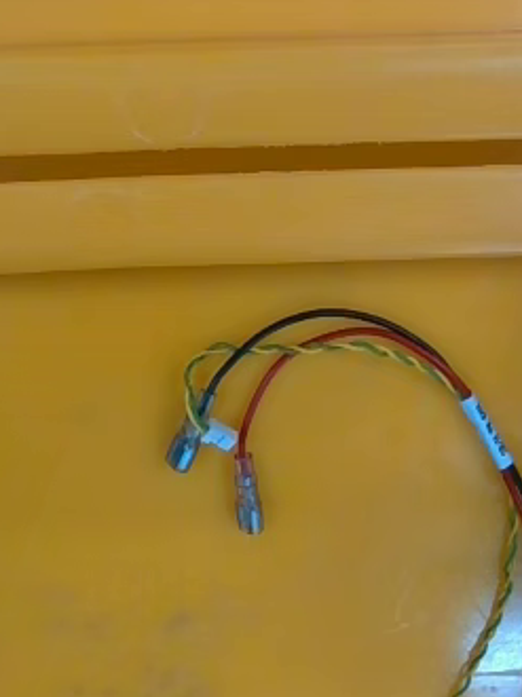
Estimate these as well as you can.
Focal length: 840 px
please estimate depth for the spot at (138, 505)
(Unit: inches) ~8.8 in
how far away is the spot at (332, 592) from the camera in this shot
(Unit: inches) ~9.4 in
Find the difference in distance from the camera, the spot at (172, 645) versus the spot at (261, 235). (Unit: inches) ~3.7 in
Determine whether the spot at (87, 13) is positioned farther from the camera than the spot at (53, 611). No
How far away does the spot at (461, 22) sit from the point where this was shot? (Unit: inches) ~8.0 in
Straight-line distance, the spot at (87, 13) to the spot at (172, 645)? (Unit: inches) ~6.7 in
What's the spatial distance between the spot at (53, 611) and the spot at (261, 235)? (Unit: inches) ~5.5 in
